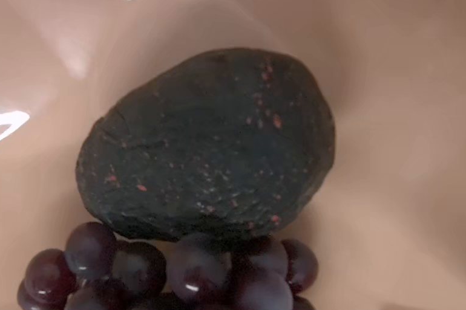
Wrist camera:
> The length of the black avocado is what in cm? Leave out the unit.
7.3
